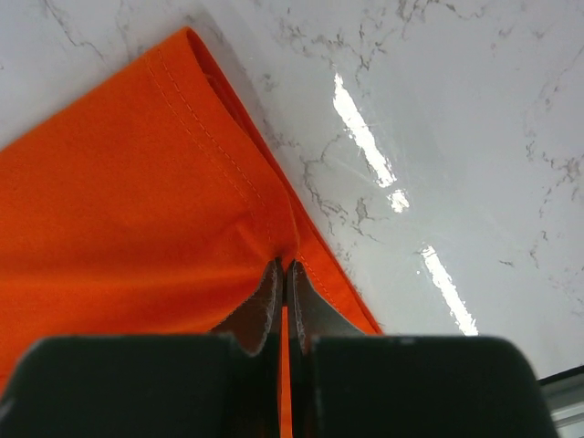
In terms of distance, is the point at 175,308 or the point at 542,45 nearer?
the point at 542,45

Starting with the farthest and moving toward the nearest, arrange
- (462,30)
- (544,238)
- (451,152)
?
(544,238), (451,152), (462,30)

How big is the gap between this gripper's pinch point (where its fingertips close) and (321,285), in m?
0.038

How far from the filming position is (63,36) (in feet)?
0.422

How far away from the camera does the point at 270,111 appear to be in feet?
0.468

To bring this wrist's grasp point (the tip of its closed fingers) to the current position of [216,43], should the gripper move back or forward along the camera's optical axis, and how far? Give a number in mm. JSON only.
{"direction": "back", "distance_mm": 18}

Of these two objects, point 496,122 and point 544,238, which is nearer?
point 496,122

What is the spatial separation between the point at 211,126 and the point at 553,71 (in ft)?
0.441

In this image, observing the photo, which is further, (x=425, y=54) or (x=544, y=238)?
(x=544, y=238)

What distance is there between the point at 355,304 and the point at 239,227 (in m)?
0.075

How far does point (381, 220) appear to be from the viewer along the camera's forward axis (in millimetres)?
168

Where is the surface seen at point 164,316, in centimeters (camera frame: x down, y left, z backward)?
(4.9, 6.4, -18.0)

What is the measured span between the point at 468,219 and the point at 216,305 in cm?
12.8

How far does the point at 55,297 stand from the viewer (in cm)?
17.4

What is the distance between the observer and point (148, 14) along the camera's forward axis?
126mm

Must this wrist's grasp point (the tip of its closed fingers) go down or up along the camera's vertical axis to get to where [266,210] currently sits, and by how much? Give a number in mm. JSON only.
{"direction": "up", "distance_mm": 25}

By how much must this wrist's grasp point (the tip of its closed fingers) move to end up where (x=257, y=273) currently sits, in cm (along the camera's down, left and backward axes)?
(0.4, 1.3, -1.8)

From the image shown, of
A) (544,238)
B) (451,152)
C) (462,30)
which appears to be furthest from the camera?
(544,238)

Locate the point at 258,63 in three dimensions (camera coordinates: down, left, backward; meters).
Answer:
(-0.059, 0.012, -0.134)

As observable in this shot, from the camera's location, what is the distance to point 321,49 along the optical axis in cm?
13.2

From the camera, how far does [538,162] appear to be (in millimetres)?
154

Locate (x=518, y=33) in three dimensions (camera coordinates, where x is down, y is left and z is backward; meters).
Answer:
(-0.068, -0.084, -0.129)

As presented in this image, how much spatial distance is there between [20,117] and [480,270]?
22.2 centimetres

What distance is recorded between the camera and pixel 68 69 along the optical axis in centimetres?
13.4

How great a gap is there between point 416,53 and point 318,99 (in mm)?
40

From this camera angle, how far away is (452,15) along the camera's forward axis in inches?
4.98

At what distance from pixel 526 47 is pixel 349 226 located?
0.098m
